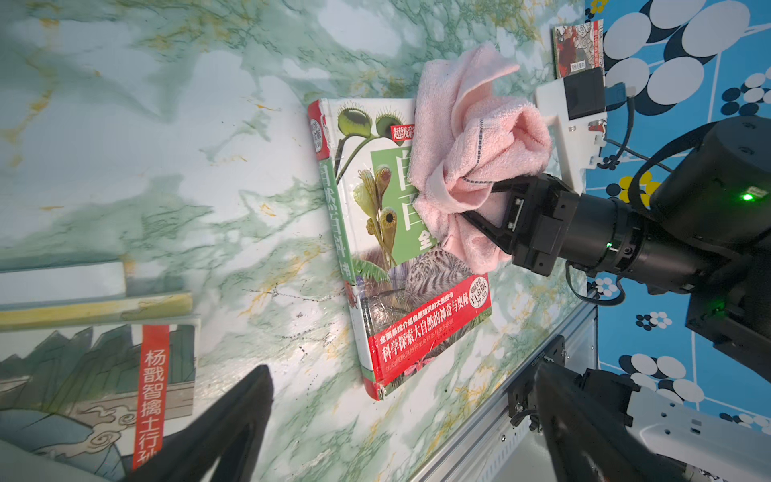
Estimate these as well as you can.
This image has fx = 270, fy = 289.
* **the book @ (419, 300) side relative to gripper (left/right):** right
* **the pink cloth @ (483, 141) distance along gripper axis:** 15.6 centimeters
* **finger alignment to the pink cloth:** 6.7 centimeters to the right and 4.8 centimeters up
* **the cover @ (92, 382) offset left or right of the gripper:** 16.0 centimeters to the left
